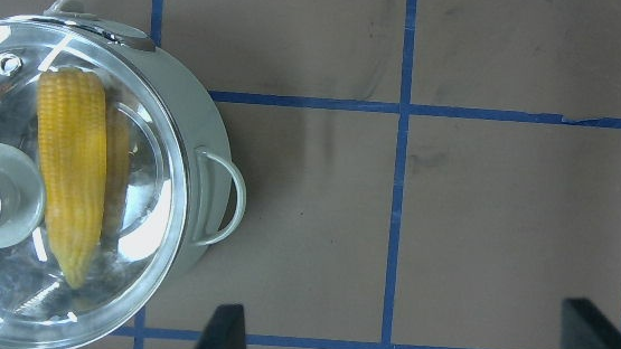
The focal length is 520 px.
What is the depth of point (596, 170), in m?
0.503
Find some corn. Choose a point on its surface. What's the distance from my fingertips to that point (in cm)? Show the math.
Where the fingertips would meet: pixel (399, 311), depth ≈ 16.0 cm
Corn: pixel (68, 164), depth ≈ 39.6 cm
Ahead = object depth - fingertip depth = 39.6 - 16.0 = 23.6 cm
Right of the fingertips ≈ -23.8 cm
Down from the fingertips ≈ -2.3 cm
Straight-line distance = √(ahead² + right² + down²) = √(23.6² + (-23.8)² + (-2.3)²) = 33.6 cm
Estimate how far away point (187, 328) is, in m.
0.509
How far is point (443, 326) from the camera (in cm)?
51.1
